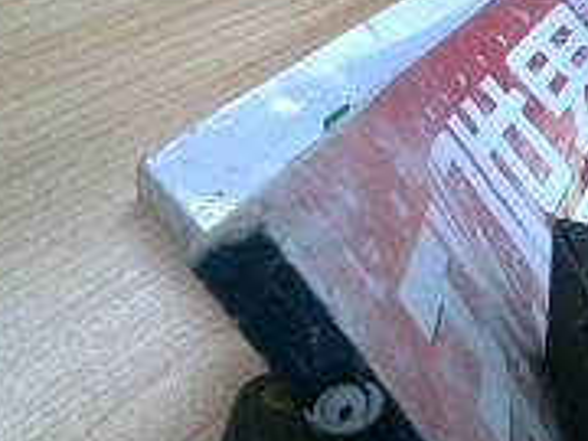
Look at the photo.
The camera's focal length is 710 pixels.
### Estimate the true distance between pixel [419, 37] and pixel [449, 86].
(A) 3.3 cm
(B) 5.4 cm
A

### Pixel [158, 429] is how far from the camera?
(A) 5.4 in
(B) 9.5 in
A

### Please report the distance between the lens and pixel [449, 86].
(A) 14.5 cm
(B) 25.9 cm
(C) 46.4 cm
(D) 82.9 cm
A

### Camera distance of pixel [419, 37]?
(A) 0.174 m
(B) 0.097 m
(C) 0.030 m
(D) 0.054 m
A

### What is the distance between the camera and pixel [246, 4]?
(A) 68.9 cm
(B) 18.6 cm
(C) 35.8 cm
B

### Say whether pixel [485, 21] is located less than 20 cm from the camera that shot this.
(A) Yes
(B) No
A

